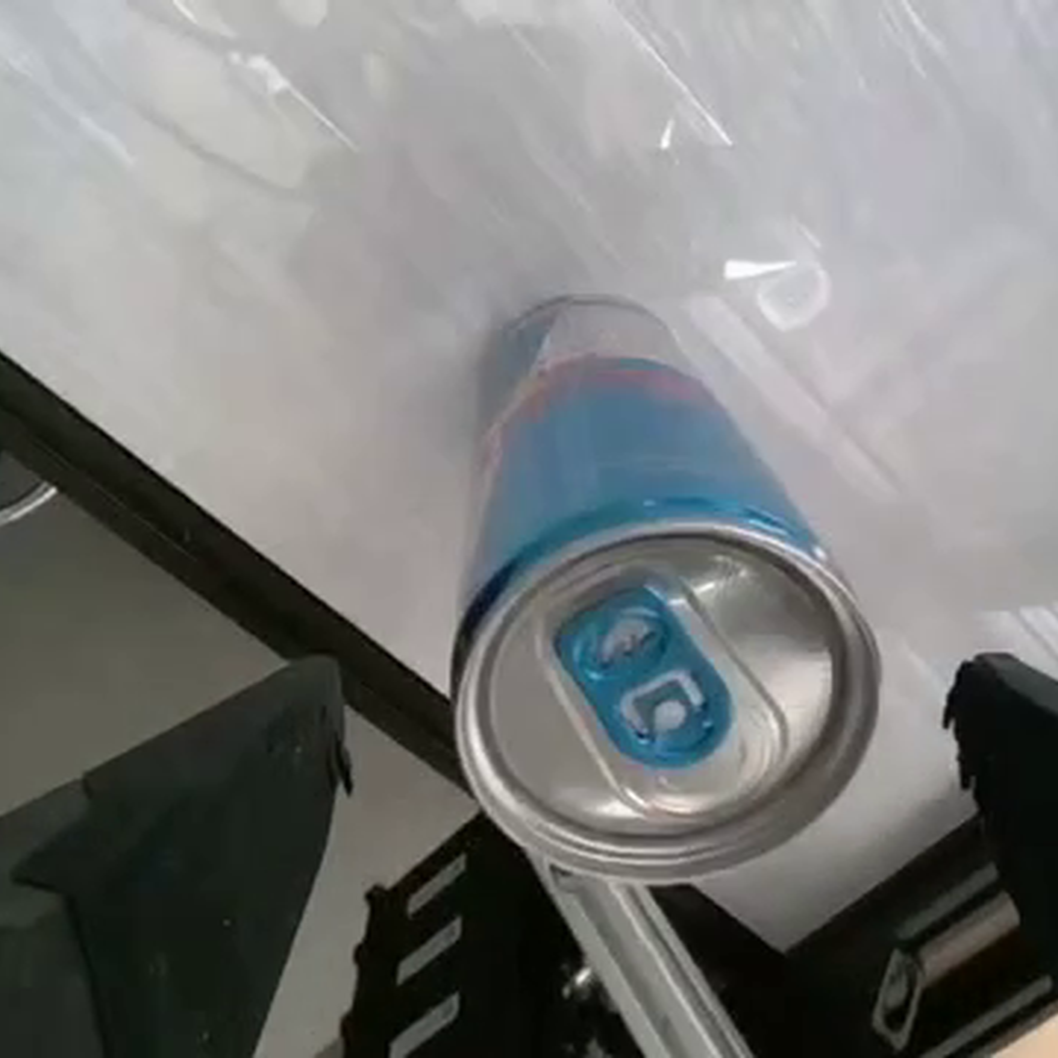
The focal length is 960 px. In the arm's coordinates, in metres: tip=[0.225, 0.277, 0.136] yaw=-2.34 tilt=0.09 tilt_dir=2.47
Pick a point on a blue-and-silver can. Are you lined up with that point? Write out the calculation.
Blue-and-silver can: at (645, 662)
Spot straight below the gripper: (652, 647)
Gap right in the image: about -0.001 m
Gap up in the image: about -0.002 m
Image right, in the arm's axes = (cos(yaw), sin(yaw)) = (cos(-2.34), sin(-2.34)) = (-0.696, -0.718)
Image up, in the arm's axes = (-sin(yaw), cos(yaw)) = (0.718, -0.696)
Move = gap right * image right + gap up * image up = -0.001 * (-0.696, -0.718) + (-0.002) * (0.718, -0.696) = (-0.001, 0.002) m
Goal = tip + move = (0.225, 0.277) + (-0.001, 0.002) = (0.224, 0.279) m
Length of the move = sqrt((-0.001)^2 + 0.002^2) = 0.002 m
Lined up (within 0.02 m)? 0.002 < 0.02, so yes
